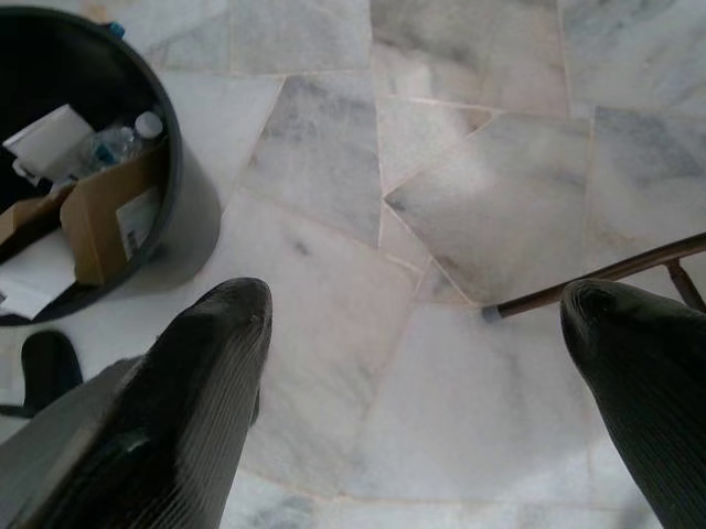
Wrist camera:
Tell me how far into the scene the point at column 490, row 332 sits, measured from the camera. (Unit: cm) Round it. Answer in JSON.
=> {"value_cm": 68}
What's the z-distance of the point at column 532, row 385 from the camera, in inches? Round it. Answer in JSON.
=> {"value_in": 27}
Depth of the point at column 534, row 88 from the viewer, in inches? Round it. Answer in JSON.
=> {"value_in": 28}
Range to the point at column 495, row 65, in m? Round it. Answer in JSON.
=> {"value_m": 0.72}
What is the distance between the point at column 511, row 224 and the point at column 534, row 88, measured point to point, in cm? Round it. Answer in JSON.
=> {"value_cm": 23}
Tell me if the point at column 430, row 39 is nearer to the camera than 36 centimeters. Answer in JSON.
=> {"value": false}
